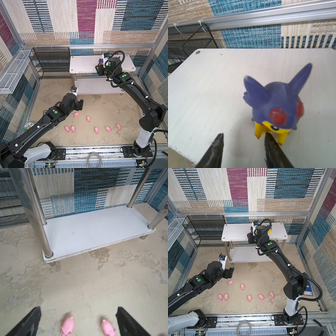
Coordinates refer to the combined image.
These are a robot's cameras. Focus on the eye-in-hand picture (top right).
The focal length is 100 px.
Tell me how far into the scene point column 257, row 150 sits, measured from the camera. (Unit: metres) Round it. Somewhere near 0.10 metres.
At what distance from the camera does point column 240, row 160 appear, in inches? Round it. About 4 inches from the camera.
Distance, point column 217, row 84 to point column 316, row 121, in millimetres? That's roughly 142 millimetres.
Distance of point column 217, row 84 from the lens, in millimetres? About 167 millimetres from the camera.
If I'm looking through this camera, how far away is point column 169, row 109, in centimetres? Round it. About 15 centimetres.
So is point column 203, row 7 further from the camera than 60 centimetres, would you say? no
